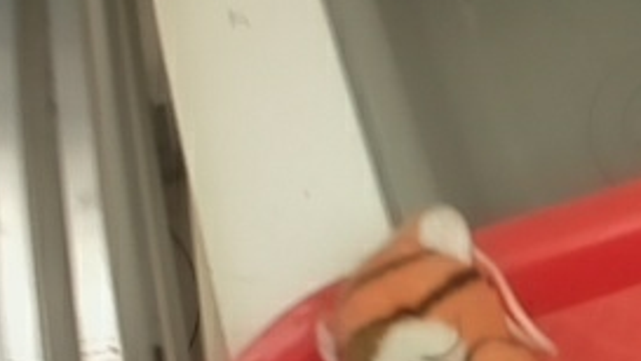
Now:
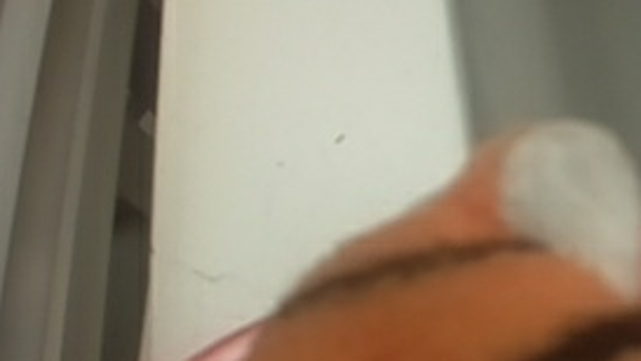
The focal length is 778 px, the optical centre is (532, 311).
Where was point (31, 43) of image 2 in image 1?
[117, 158]
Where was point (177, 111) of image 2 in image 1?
[214, 185]
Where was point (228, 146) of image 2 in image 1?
[251, 202]
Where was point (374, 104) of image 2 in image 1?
[326, 167]
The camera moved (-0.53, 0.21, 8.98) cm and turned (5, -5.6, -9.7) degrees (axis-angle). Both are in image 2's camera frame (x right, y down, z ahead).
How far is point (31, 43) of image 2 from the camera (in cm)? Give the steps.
Same point in image 1: (117, 158)
Lens distortion: too large to triangulate
Depth ~ 10.2 cm
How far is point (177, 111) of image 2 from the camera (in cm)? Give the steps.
Same point in image 1: (214, 185)
Lens distortion: too large to triangulate
Depth ~ 10.2 cm
